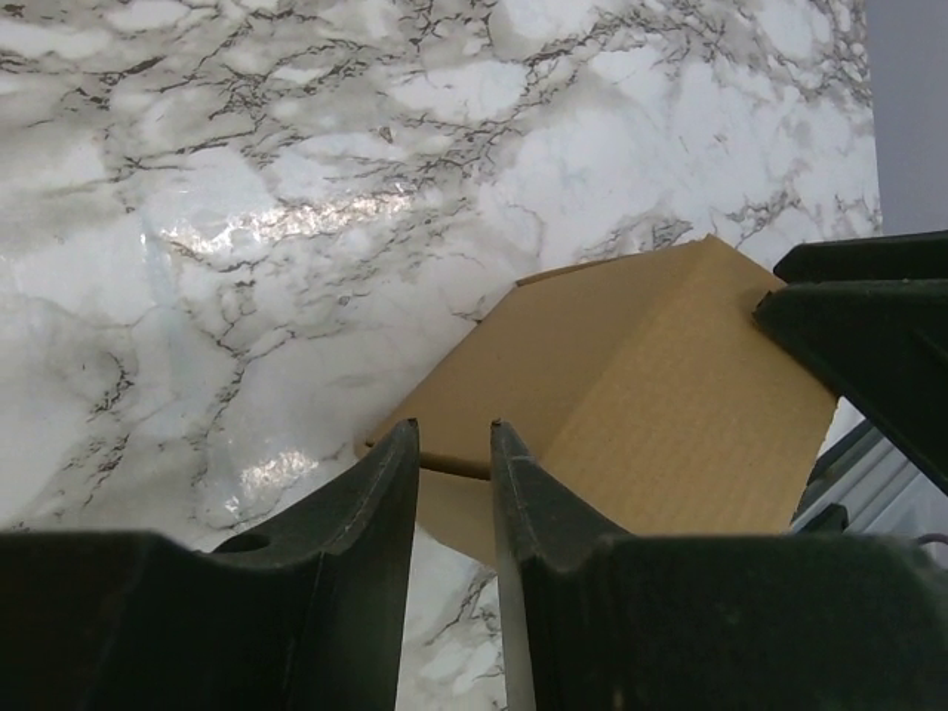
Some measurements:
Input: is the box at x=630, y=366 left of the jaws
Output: nope
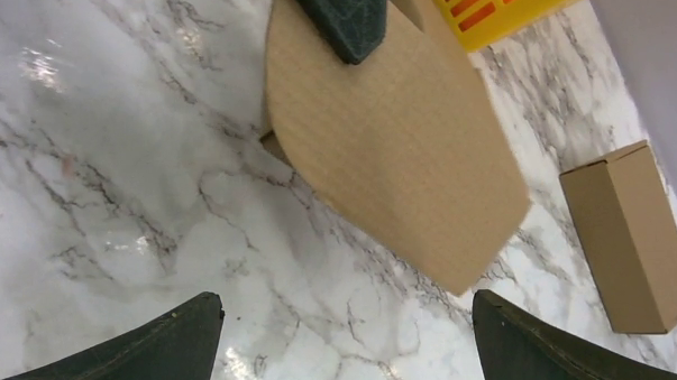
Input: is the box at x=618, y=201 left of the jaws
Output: nope
